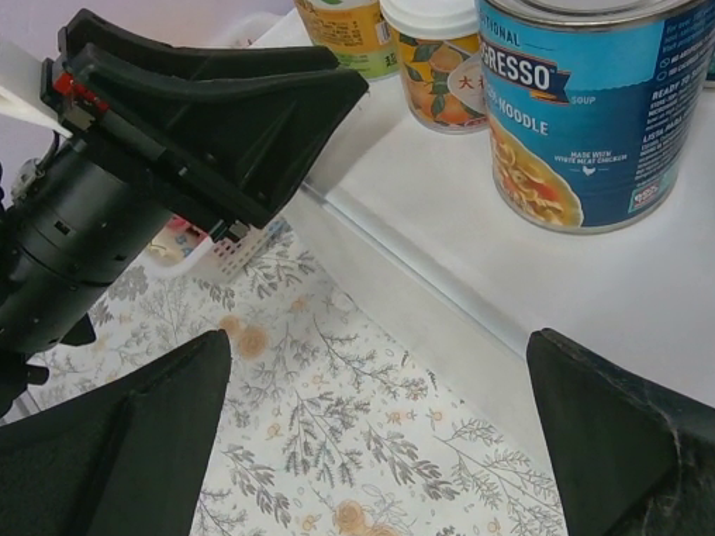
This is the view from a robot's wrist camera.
Query: Estimate the distance from the camera to the soup can at (x=596, y=68). Reply in plain English.
Result: The z-distance from the camera to the soup can at (x=596, y=68) is 16.7 centimetres.
Query: If I'm looking through this camera, how far away is point (x=437, y=204)? Reply in plain English.
Result: Along the camera's viewing axis, point (x=437, y=204) is 27.2 centimetres out.
Query: What is the distance between the soup can at (x=596, y=68) and point (x=399, y=241), measured point to point? Reply in plain English.
Result: The distance from the soup can at (x=596, y=68) to point (x=399, y=241) is 12.3 centimetres.
Query: Is point (x=296, y=303) farther from the camera than point (x=624, y=113), or is it the other way around? Reply in plain English.
Result: In this photo, of point (x=296, y=303) and point (x=624, y=113), the more distant one is point (x=296, y=303).
Query: From the camera, how far is point (x=545, y=259)? Reply in plain English.
Result: From the look of it, point (x=545, y=259) is 24.0 centimetres from the camera.
Query: From the camera, how far is point (x=34, y=227)? Reply in plain English.
Result: In this image, the depth of point (x=34, y=227) is roughly 23.6 centimetres.
